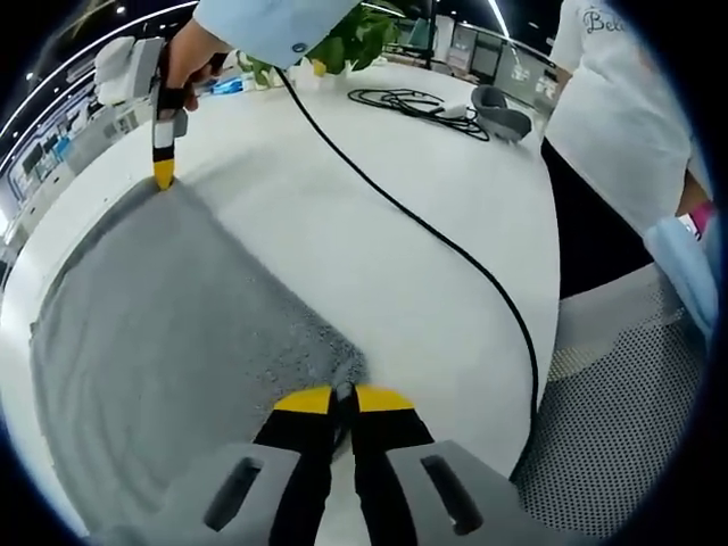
Tell me how far into the scene the towel seen at (159, 330) sits, measured from the camera. Roughly is fine. Use a full sentence.

The image puts the towel seen at (159, 330) at a depth of 5 in.

Order pixel (443, 174) and pixel (455, 336) by distance to the camera: which is closest? Use a full sentence.

In this photo, of pixel (443, 174) and pixel (455, 336), the one closer to the camera is pixel (455, 336).

Which one is closer to the lens, pixel (473, 294) or pixel (496, 164), in this image? Use a full sentence.

Weighing pixel (473, 294) against pixel (496, 164) for camera distance, the nearer is pixel (473, 294).

what is distance of pixel (526, 295) to the camera
Roughly is fine. Use a full sentence.

In this image, the depth of pixel (526, 295) is roughly 7 in.

